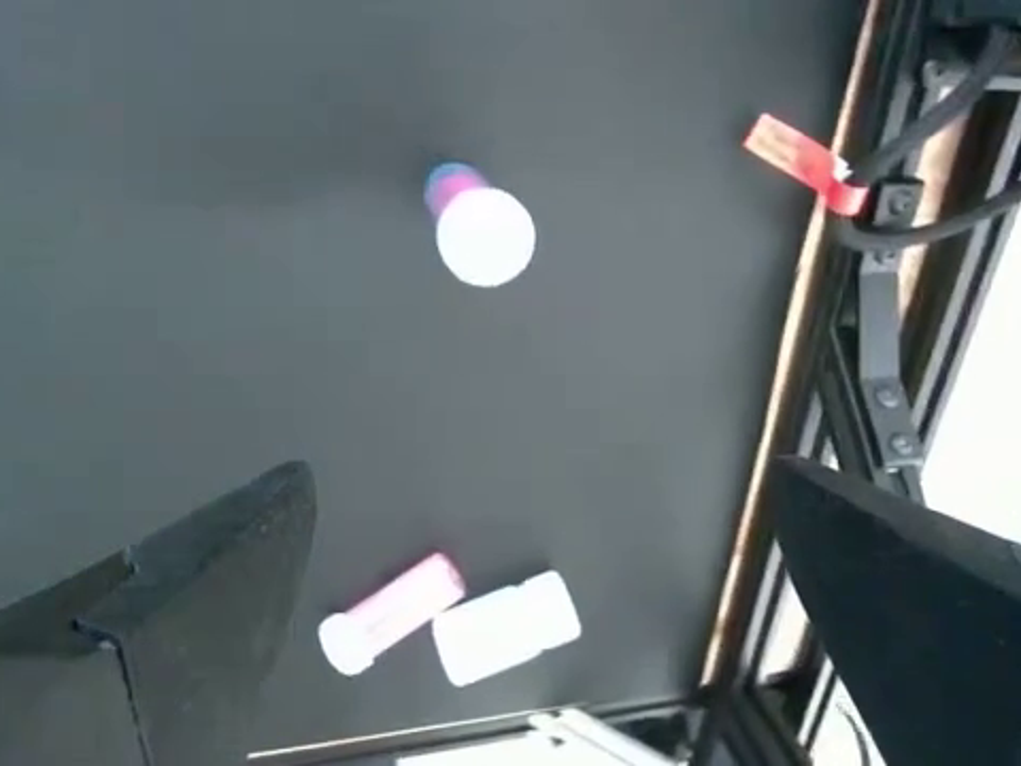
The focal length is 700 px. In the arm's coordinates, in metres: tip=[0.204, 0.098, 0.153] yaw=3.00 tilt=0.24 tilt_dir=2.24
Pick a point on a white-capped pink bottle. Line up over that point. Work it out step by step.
White-capped pink bottle: pixel (481, 230)
Going straight down, the gripper lands at: (473, 273)
Offset right in the image ≈ 0.003 m
Offset up in the image ≈ 0.010 m
Image right, in the arm's axes = (cos(yaw), sin(yaw)) = (cos(3.00), sin(3.00)) = (-0.990, 0.141)
Image up, in the arm's axes = (-sin(yaw), cos(yaw)) = (-0.141, -0.990)
Move = offset right * image right + offset up * image up = 0.003 * (-0.990, 0.141) + 0.010 * (-0.141, -0.990) = (-0.004, -0.009) m
Goal = tip + move = (0.204, 0.098) + (-0.004, -0.009) = (0.200, 0.089) m
Distance to move = sqrt((-0.004)^2 + (-0.009)^2) = 0.010 m
Lined up before moving (within 0.02 m)? 0.010 < 0.02, so yes
